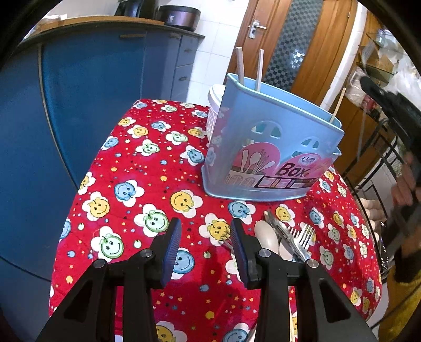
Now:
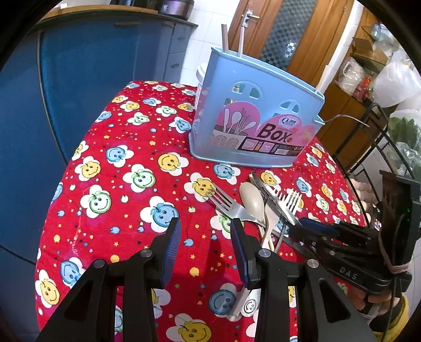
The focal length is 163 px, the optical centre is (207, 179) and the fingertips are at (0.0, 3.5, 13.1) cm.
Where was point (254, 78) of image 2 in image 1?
[276, 117]
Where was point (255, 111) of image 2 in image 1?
[275, 151]
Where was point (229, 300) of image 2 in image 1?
[242, 337]
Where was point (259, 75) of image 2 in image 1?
[281, 112]
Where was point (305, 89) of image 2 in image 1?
[326, 123]
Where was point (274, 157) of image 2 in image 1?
[289, 190]
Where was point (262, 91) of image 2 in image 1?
[283, 129]
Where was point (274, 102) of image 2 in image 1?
[294, 140]
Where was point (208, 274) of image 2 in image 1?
[222, 316]
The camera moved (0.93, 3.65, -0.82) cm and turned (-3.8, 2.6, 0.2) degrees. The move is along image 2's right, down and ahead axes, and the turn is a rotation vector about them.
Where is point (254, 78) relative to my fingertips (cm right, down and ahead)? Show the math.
Match in image 1: (276, 117)
Lens distortion: too large to triangulate
Estimated depth ≈ 13.5 cm
Right of the camera ≈ 4.7 cm
Down from the camera ≈ -10.1 cm
From the fingertips = (right, down, depth) − fingertips = (4.7, -10.1, 13.5) − (0.0, 3.5, 13.1) = (4.7, -13.6, 0.4) cm
Is that point where the fingertips would close? no
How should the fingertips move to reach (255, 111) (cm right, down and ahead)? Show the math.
Match in image 1: (275, 151)
Lens distortion: too large to triangulate
Estimated depth ≈ 16.5 cm
Right of the camera ≈ 5.4 cm
Down from the camera ≈ -7.6 cm
From the fingertips = (right, down, depth) − fingertips = (5.4, -7.6, 16.5) − (0.0, 3.5, 13.1) = (5.4, -11.1, 3.4) cm
Is that point where the fingertips would close? no
